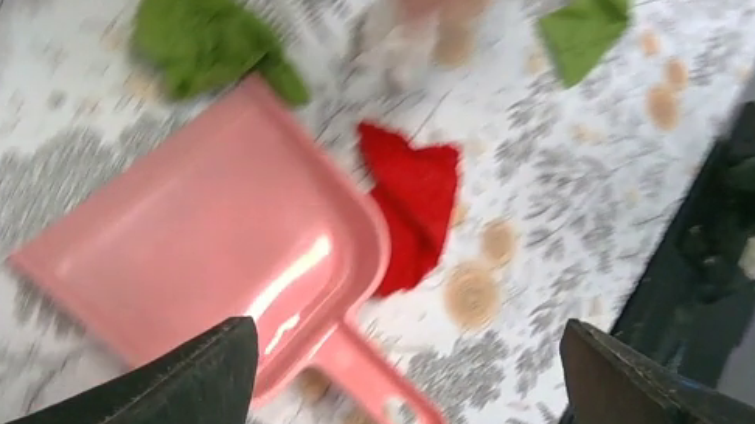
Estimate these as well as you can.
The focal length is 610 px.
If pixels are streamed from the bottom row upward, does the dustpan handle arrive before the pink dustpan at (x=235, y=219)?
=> yes
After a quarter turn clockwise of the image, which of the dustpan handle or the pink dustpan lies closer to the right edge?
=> the pink dustpan
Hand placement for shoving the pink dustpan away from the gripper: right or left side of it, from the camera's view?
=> right
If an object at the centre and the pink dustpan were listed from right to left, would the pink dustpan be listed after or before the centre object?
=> after
